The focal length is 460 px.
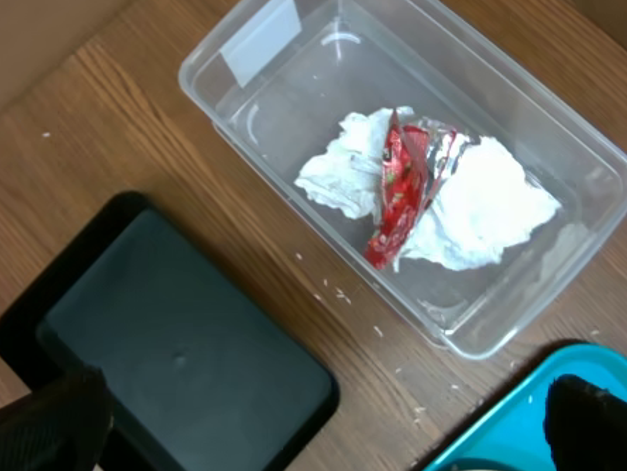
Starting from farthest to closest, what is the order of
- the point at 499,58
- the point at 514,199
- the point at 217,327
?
the point at 217,327
the point at 514,199
the point at 499,58

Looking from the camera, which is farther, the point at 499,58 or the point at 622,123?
the point at 622,123

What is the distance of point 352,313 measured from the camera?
41.7cm

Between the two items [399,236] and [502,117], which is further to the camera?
[502,117]

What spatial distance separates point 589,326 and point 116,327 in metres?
0.430

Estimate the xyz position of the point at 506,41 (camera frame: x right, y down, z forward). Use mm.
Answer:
(191, -192, 442)

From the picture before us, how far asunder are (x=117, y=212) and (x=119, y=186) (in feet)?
0.098

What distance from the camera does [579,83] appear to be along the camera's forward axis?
0.428 metres

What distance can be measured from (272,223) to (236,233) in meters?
0.036

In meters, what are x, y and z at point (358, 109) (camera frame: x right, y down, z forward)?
(0.044, -0.122, 0.442)

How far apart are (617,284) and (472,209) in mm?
151

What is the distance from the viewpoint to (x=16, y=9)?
0.412m

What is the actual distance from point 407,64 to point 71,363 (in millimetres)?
427

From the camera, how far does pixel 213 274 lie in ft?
1.416

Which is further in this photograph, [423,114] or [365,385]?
[423,114]

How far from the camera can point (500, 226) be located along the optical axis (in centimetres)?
39.4

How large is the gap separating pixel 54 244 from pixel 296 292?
0.803 feet

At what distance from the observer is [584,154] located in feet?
1.103

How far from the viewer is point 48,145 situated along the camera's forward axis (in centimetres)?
47.4

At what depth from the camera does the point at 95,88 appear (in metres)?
0.479

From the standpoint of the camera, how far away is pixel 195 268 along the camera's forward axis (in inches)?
17.10

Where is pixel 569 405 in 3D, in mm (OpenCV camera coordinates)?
(49, 33, 86)

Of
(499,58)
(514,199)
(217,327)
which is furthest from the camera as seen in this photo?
(217,327)
